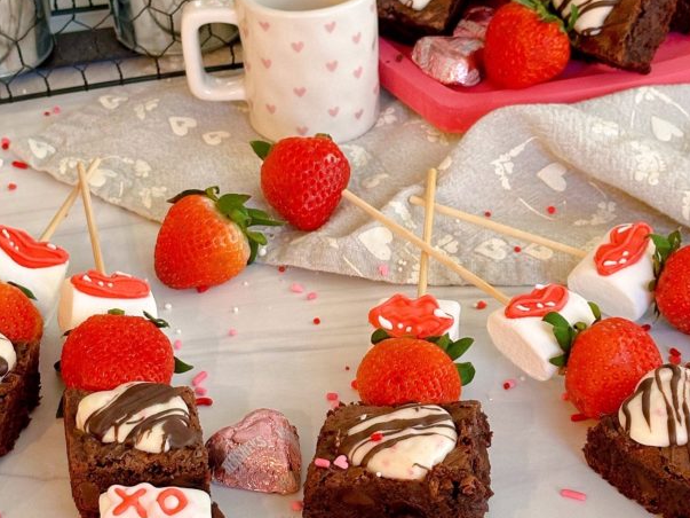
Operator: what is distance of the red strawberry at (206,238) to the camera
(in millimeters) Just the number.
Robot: 862
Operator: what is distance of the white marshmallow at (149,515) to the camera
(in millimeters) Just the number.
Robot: 734
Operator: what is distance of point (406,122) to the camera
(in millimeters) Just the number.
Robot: 967
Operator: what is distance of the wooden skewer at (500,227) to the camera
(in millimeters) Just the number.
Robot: 855
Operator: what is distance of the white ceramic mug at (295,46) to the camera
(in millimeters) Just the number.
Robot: 925
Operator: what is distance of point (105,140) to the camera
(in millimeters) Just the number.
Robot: 967
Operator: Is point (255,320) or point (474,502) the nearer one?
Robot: point (474,502)
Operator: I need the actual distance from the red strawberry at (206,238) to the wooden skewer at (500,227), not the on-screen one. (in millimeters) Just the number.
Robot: 120
